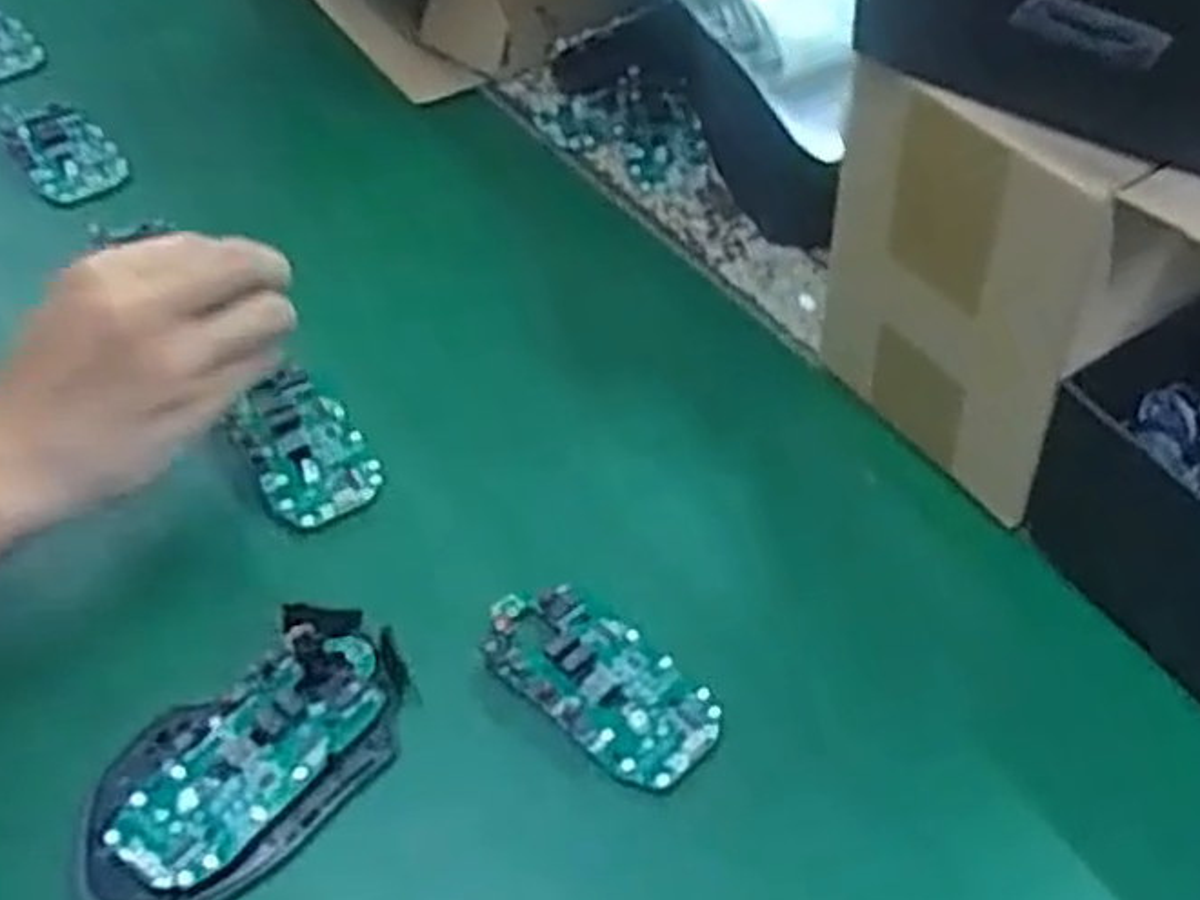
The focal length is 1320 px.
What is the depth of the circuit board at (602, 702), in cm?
48.0
